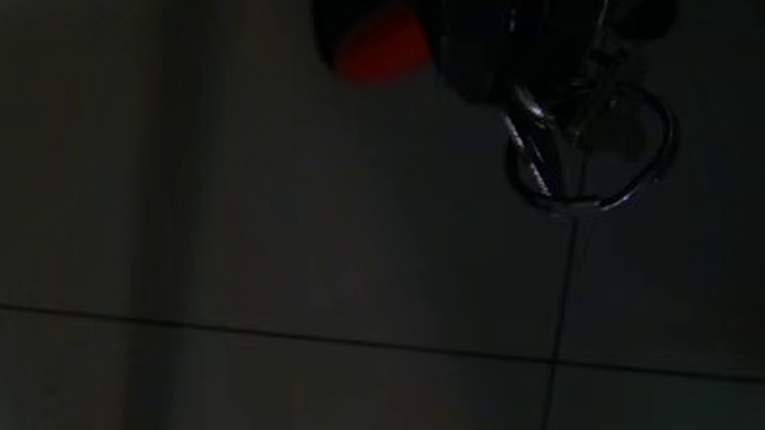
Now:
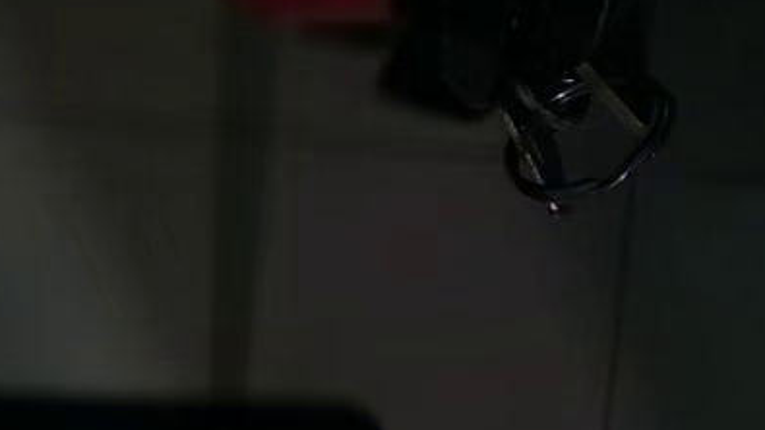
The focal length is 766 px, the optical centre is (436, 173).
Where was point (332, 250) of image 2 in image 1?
out of view
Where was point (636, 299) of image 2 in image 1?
out of view
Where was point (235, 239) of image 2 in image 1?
[141, 429]
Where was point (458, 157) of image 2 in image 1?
[371, 353]
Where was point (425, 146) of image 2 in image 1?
[338, 341]
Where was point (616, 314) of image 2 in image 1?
out of view
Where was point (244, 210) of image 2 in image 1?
[152, 400]
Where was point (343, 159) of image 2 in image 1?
[255, 352]
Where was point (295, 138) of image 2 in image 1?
[206, 331]
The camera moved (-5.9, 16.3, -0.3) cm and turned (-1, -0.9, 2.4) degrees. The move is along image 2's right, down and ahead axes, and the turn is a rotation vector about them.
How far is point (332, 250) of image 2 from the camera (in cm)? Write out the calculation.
Match in image 1: out of view, so can't triangulate
Depth by eye ≈ 67.9 cm
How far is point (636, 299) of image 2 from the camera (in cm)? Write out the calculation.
Match in image 1: out of view, so can't triangulate
Depth by eye ≈ 72.1 cm
